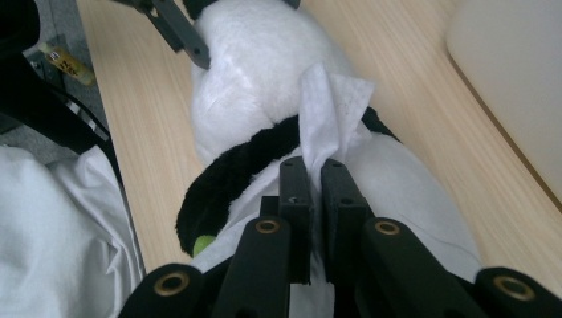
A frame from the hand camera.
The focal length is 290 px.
The spot at (143, 57) has a depth from the camera of 309 mm.
Of the spot at (32, 121) and the spot at (161, 164), the one farther from the camera is the spot at (32, 121).
The 3D distance between the spot at (518, 134) and the spot at (345, 109) comes to 168 mm.
For the spot at (345, 109) versus the spot at (518, 134), the deeper object is the spot at (518, 134).
From where the picture was taken, the spot at (349, 28) is about 282 mm away.
Relative to the camera, the spot at (204, 52) sits at a depth of 152 mm.
